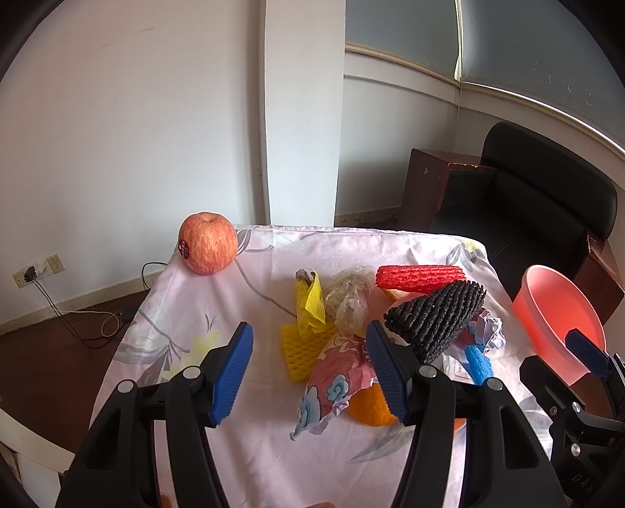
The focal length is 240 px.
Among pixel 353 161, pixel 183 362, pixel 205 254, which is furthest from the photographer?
pixel 353 161

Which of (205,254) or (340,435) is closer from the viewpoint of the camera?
(340,435)

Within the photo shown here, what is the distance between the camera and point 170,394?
0.061 m

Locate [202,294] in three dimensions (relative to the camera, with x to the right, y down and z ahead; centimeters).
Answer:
(-13.4, 3.6, 27.6)

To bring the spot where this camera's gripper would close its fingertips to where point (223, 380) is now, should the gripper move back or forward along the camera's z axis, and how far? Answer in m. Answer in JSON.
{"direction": "back", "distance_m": 0.054}

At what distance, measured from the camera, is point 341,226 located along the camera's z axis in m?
1.299

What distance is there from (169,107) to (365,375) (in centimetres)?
89.8

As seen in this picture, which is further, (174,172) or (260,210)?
(260,210)

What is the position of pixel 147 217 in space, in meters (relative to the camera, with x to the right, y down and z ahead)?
(-0.640, -0.186, 0.774)

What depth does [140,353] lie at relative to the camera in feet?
0.645

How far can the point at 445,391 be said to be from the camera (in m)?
0.063

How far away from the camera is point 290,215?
907 millimetres

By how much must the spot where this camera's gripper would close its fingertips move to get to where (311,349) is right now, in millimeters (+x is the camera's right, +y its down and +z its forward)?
(1, 43, 82)

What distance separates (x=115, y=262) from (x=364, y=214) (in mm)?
1310

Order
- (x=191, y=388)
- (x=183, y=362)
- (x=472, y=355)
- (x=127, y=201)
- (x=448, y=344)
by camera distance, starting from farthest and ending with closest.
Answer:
(x=127, y=201) → (x=183, y=362) → (x=472, y=355) → (x=448, y=344) → (x=191, y=388)

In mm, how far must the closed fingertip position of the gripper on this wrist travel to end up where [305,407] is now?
63

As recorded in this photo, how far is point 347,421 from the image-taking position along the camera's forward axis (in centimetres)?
17.0

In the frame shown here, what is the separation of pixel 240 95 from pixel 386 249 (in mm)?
725

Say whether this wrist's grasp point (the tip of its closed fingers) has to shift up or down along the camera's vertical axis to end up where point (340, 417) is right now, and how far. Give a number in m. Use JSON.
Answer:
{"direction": "down", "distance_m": 0.093}

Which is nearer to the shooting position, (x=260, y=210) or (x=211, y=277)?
(x=211, y=277)

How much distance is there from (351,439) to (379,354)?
0.119 metres

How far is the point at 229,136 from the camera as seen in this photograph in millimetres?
730

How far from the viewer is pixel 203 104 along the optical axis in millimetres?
622

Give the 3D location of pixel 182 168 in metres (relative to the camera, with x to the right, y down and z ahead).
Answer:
(-0.463, -0.351, 0.731)

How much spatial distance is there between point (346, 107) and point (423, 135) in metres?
0.560

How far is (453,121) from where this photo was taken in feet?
3.823

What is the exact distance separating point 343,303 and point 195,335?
159mm
